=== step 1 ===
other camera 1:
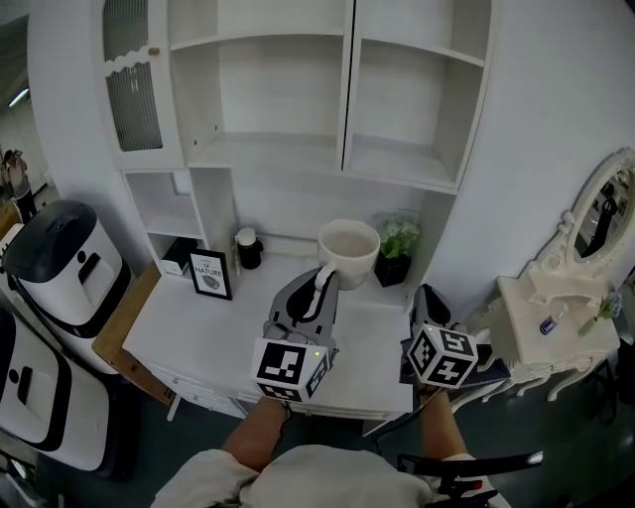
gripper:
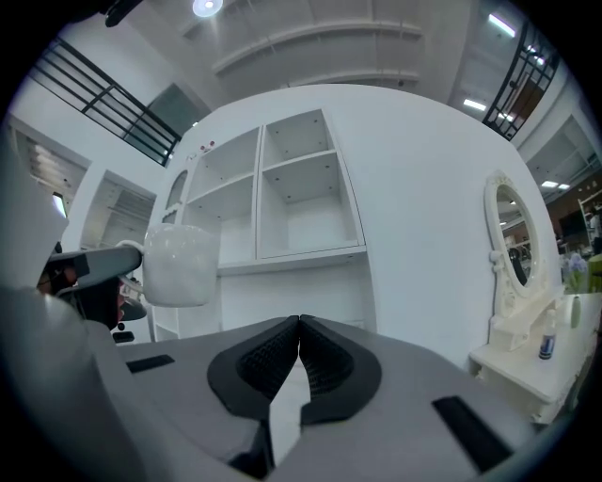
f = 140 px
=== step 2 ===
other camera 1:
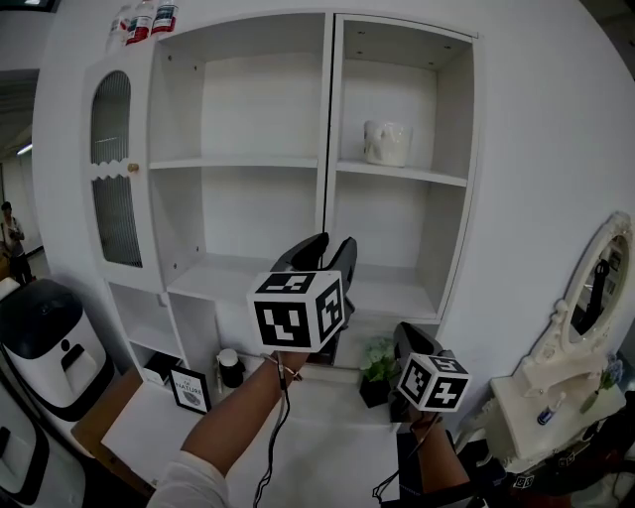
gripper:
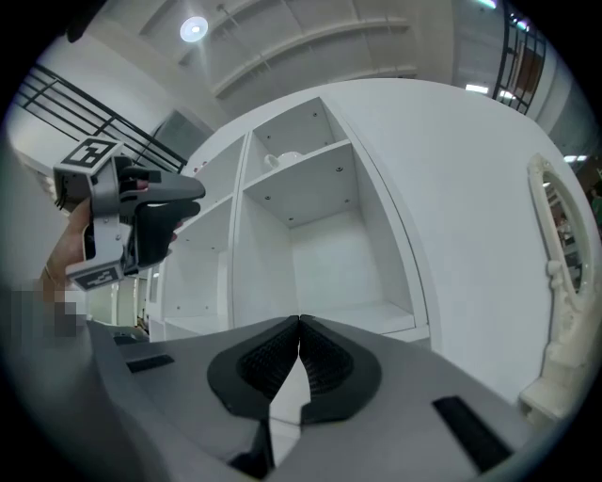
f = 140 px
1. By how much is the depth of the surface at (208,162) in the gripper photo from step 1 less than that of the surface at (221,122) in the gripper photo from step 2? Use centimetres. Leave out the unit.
220.2
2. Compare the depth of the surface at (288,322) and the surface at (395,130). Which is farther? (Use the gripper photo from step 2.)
surface at (395,130)
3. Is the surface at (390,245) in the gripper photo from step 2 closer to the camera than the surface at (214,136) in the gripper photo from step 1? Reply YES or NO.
YES
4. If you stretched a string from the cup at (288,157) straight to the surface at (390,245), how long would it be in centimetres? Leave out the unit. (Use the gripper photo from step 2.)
30.8
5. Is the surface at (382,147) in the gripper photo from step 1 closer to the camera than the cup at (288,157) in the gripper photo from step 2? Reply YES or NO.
NO
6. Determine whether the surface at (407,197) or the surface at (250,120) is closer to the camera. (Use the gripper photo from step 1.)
surface at (407,197)
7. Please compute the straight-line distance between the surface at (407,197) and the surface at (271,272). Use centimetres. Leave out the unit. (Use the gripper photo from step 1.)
70.2
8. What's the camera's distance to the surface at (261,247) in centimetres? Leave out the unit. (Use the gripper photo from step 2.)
33.0
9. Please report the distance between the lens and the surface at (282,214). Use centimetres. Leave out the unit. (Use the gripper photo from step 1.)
60.3
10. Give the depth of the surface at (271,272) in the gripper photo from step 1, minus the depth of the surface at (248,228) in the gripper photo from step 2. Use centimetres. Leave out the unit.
32.8
